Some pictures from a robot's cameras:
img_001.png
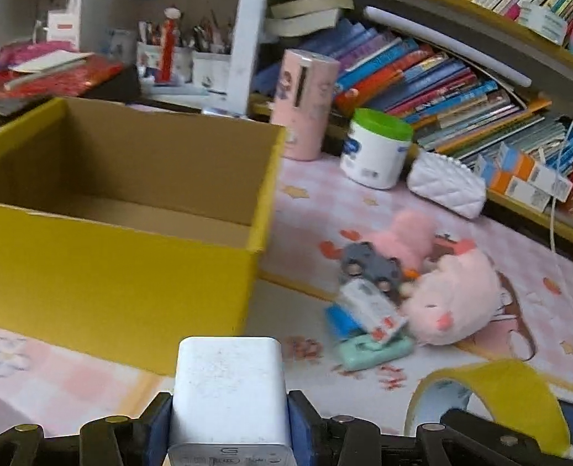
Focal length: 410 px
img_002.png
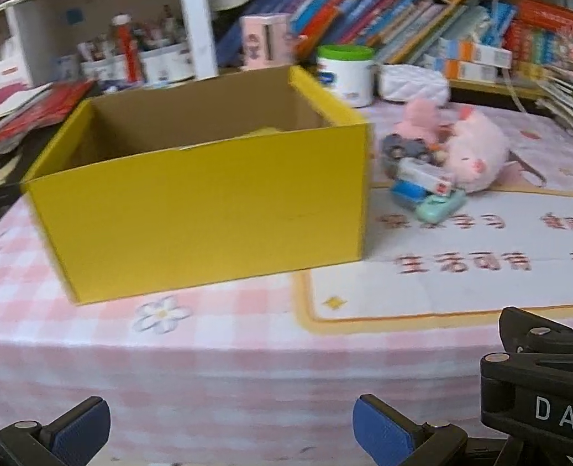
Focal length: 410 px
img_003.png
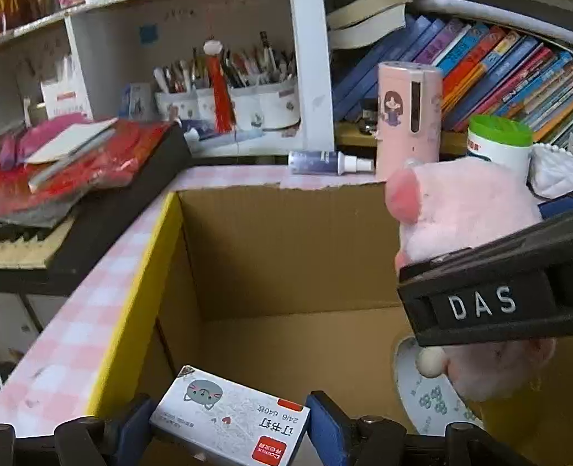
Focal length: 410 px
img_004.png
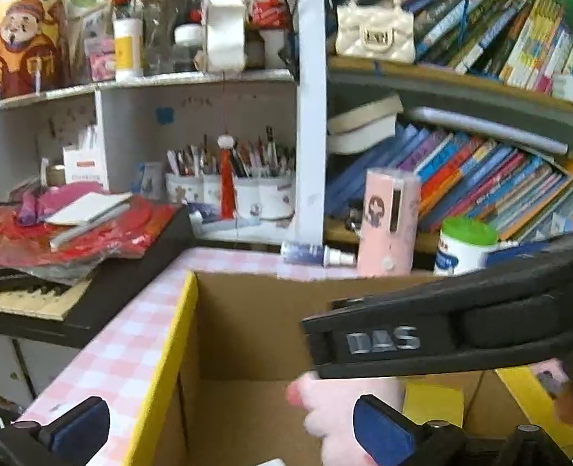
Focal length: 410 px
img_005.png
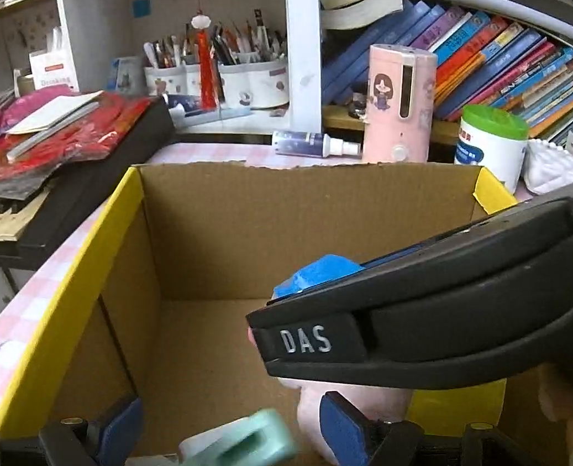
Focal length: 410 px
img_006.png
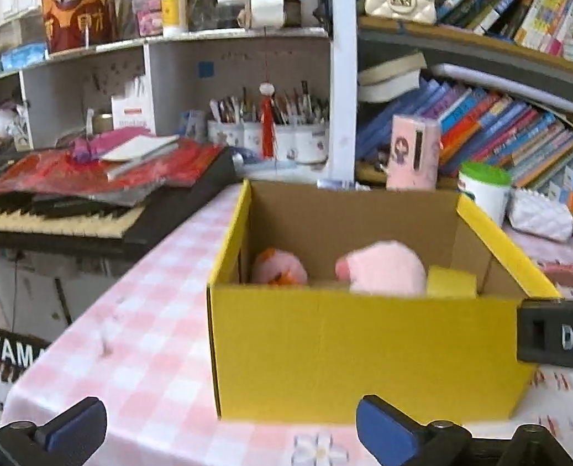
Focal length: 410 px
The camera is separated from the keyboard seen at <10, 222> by 61 cm.
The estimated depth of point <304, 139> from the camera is 91 cm.
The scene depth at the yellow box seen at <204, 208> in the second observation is 28 cm.
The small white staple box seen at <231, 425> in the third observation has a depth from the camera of 12 cm.
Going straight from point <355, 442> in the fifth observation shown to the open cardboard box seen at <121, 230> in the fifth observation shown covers 17 cm.
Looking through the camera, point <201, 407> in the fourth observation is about 34 cm away.
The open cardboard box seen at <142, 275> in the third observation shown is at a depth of 19 cm.
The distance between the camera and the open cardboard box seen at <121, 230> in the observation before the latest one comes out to 22 cm.
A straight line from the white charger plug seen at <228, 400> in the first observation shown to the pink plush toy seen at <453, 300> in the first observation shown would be 25 cm long.
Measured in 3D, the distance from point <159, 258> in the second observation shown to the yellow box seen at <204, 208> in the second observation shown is 5 cm.
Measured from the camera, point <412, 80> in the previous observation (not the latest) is 43 cm away.
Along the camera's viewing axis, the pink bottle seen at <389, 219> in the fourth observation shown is 57 cm out.
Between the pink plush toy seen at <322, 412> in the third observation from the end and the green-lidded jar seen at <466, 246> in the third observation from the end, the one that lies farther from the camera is the green-lidded jar.
